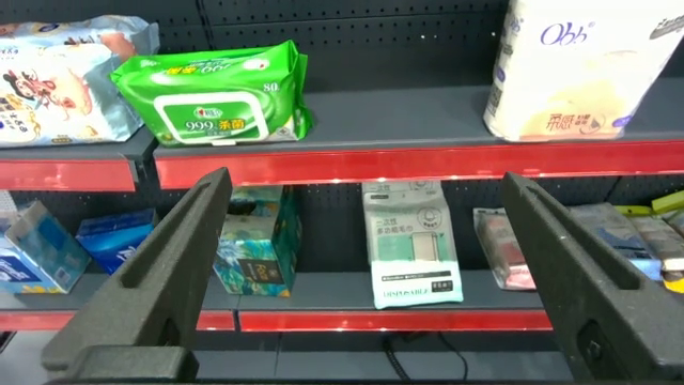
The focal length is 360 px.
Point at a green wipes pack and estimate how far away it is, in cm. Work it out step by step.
Location: (214, 91)
Endpoints: (131, 105), (302, 88)
Size in pixels = √((302 − 131)² + (105 − 88)²) = 172 px
Actual size ≈ 18.4 cm
Distance = focal length × actual size / size in pixels = 360 × 18.4 / 172 = 38.5 cm
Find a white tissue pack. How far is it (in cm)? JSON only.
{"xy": [572, 71], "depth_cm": 35.6}
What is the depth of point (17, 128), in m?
0.419
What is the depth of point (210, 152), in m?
0.424
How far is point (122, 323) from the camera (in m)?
0.073
